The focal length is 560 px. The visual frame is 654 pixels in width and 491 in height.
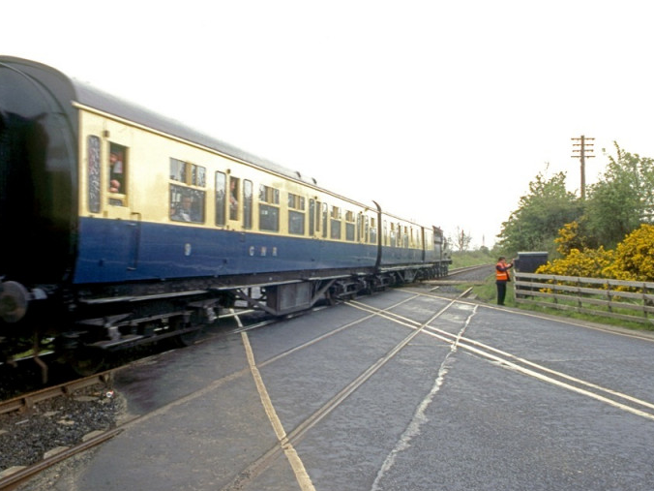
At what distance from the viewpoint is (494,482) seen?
13.1 ft

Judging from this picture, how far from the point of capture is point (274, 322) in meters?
12.7

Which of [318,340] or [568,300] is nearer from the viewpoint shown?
[318,340]

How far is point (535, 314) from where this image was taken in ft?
50.7

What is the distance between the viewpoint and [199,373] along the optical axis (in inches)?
287

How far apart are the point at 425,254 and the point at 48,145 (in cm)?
2634

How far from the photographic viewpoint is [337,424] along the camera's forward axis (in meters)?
5.30

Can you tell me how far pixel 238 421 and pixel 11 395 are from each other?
2658mm

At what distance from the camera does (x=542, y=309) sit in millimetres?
16615

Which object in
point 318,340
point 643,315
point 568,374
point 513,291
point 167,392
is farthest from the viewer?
point 513,291

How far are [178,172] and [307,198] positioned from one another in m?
5.65

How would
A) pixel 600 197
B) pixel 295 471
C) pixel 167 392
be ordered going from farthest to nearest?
pixel 600 197, pixel 167 392, pixel 295 471

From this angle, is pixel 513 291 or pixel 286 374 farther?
pixel 513 291

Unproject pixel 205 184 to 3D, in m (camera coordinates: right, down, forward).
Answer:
(-1.88, -0.95, 8.77)

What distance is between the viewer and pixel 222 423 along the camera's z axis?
5276mm

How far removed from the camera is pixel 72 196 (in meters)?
6.05

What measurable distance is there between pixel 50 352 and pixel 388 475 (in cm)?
586

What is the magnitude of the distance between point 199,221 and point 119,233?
1934mm

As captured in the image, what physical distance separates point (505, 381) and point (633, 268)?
1172 centimetres

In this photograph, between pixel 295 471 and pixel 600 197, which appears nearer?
pixel 295 471

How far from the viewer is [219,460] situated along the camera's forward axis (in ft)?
14.3

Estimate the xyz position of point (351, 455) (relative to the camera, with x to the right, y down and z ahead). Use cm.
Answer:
(20, 169, 451)

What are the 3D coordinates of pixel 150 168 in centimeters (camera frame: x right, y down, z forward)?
(-231, -100, 741)
